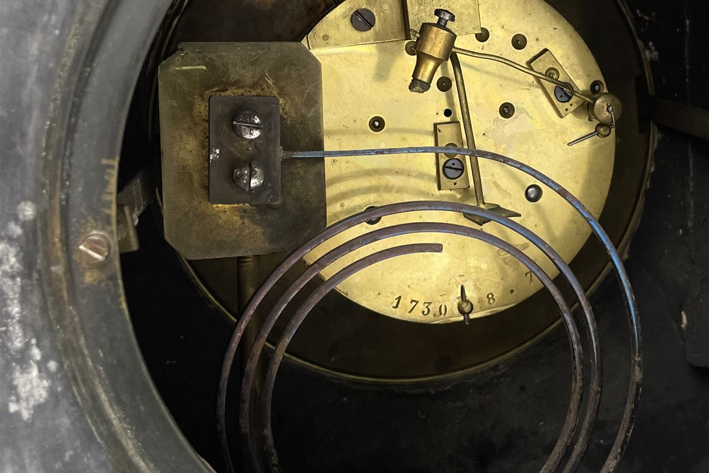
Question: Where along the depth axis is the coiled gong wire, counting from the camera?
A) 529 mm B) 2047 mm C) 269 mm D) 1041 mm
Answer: C

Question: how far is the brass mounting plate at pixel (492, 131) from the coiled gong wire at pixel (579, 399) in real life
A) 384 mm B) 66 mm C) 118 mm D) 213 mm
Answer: B

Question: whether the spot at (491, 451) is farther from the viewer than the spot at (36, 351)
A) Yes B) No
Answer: A

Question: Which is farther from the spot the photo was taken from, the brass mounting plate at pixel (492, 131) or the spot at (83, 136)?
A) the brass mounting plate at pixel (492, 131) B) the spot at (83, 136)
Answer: A

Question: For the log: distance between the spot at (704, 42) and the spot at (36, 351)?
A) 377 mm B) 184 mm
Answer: B

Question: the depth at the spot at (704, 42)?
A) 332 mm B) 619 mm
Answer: A

